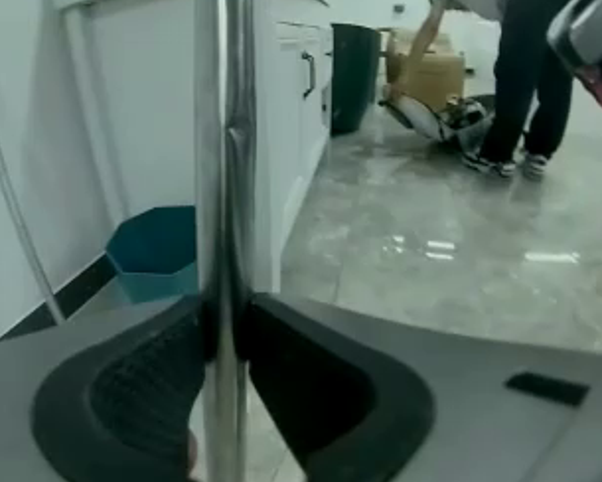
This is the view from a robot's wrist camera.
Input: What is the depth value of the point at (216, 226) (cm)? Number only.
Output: 9.2
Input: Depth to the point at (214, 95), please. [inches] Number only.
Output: 3.1
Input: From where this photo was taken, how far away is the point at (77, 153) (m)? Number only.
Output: 0.564
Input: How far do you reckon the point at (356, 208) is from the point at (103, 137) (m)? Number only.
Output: 0.935
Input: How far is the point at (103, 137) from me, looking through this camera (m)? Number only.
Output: 0.562
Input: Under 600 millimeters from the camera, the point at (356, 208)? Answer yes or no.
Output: no
